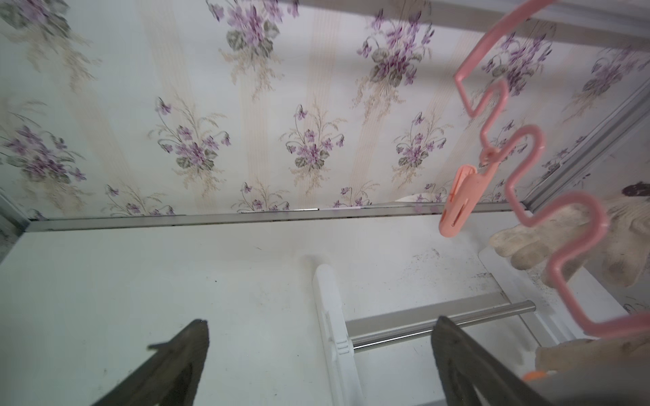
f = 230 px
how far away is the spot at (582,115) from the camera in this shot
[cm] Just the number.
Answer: 49.3
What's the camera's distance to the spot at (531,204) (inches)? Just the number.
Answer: 26.2
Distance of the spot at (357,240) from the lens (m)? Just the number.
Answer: 0.475
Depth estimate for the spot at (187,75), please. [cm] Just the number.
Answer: 32.5
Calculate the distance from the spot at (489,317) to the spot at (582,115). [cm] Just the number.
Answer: 46.4
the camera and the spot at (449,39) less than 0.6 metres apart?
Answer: yes
